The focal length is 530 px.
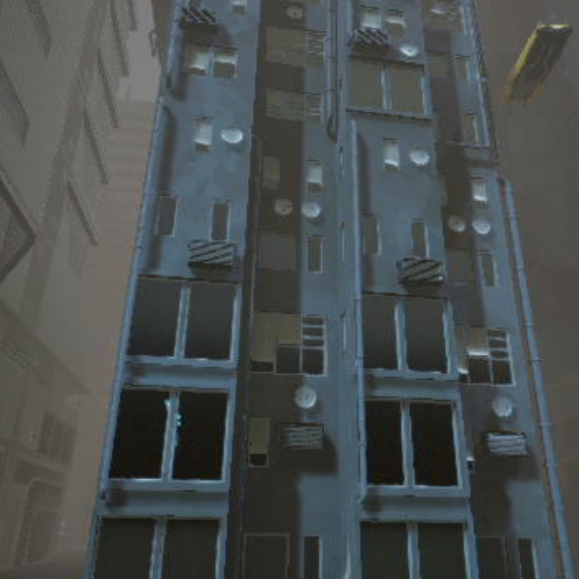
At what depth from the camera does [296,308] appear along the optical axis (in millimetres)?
16115

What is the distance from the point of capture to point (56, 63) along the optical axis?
31971 mm

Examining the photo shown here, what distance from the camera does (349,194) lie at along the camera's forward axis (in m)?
16.3

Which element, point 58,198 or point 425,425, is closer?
point 425,425

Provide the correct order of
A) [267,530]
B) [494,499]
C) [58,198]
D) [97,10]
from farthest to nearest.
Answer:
[97,10], [58,198], [494,499], [267,530]

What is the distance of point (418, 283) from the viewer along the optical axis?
597 inches

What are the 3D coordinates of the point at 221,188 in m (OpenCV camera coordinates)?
(-1.99, -2.95, 15.79)

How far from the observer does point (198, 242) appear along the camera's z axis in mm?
14526

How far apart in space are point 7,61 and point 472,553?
91.1 feet

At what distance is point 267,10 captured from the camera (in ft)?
69.7

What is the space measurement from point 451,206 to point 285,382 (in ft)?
28.7

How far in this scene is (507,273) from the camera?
57.7 feet

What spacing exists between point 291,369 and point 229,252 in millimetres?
3883

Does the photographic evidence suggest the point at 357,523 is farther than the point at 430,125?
No

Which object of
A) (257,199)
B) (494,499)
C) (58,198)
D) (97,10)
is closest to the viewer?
(494,499)

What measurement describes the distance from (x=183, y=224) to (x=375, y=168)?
6.32m

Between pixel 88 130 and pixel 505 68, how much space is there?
3103 centimetres

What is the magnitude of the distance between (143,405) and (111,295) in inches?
2801

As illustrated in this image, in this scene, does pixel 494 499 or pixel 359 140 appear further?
pixel 359 140

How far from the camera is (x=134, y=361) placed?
13232 millimetres

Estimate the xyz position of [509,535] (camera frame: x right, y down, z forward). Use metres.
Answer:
(6.09, 6.83, 14.06)

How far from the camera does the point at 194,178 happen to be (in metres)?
15.8

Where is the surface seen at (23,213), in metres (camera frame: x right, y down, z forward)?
(-13.89, -3.94, 28.32)
